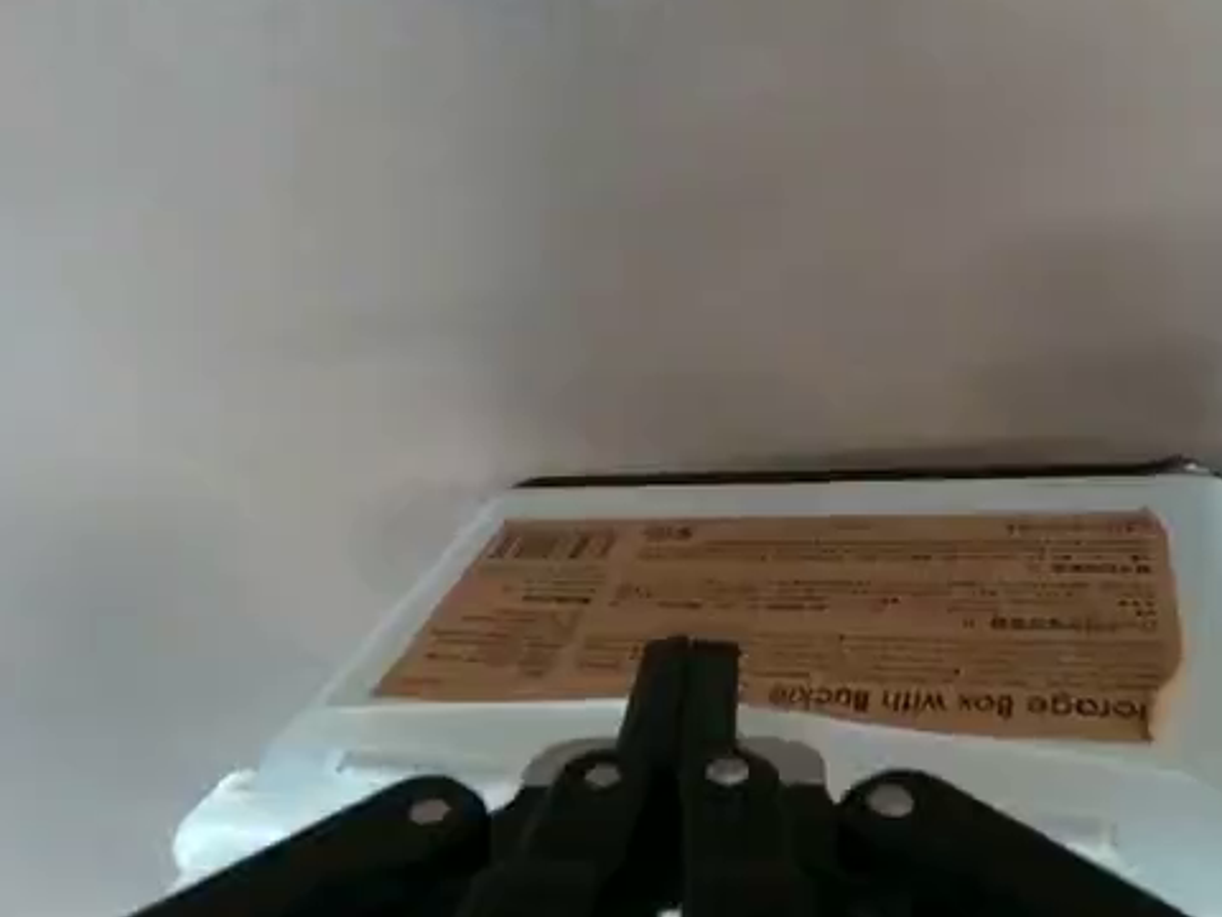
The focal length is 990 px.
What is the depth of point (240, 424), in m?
0.292
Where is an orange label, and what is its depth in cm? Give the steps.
Pixel: (1022, 625)
Opposite edges: (421, 626), (1177, 626)
Span in the image = 1177 − 421 = 756 px
Physical span ≈ 15.2 cm
Distance = focal length × physical span / span in the image = 990 × 15.2 / 756 = 19.9 cm
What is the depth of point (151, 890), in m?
0.464
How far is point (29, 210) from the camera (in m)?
0.271
